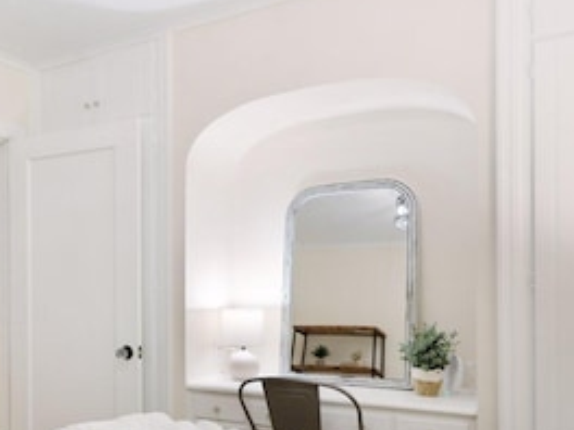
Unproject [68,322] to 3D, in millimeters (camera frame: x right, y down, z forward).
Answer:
(-1125, 551, 3326)

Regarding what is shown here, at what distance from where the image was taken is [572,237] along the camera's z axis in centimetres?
270

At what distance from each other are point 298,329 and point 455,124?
126 centimetres

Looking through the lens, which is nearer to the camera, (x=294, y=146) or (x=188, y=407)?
(x=188, y=407)

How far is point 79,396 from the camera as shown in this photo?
10.6ft

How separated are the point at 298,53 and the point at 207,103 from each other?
1.61 feet

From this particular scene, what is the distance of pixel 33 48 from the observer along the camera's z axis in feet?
11.8

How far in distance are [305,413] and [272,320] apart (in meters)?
1.03

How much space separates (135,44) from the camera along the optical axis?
3.58m

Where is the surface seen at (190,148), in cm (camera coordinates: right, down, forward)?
(-49, -33, 342)

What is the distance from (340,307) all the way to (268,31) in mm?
1422

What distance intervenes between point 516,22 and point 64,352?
2.44 meters

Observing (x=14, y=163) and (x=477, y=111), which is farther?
(x=14, y=163)

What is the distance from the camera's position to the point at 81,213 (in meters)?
3.37

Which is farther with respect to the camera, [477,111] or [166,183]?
[166,183]

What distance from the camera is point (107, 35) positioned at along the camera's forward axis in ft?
11.6

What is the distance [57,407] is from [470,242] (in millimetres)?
2196

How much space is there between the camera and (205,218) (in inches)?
141

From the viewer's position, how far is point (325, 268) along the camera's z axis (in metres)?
3.72

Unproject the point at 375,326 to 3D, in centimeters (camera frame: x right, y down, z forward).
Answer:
(42, 58, 358)

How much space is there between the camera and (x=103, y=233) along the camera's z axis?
3.30 metres
